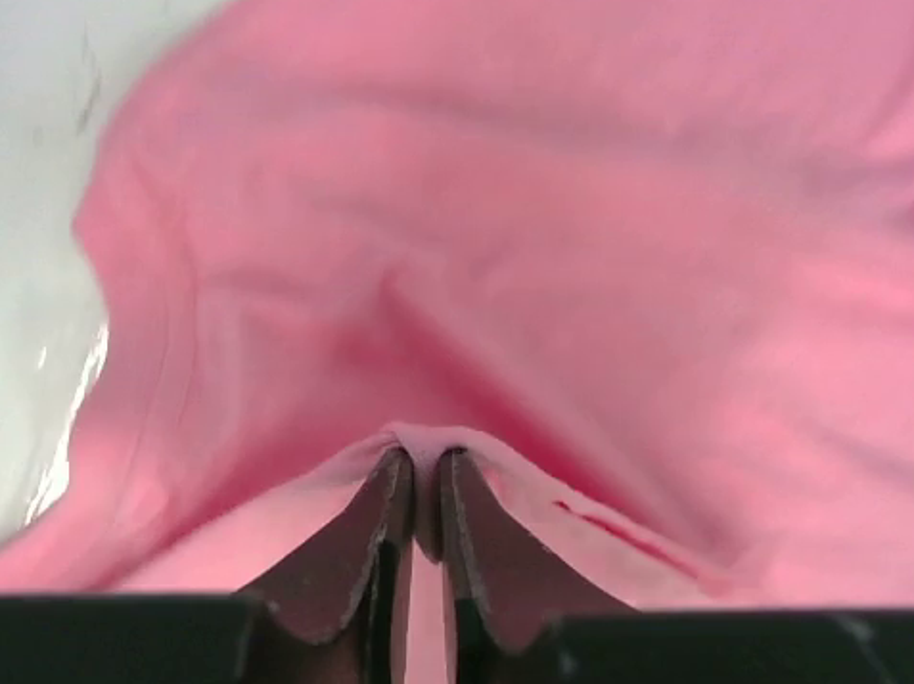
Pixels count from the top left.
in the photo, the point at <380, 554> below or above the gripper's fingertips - below
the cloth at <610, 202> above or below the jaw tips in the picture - above
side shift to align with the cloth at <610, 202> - right: 5.5 cm
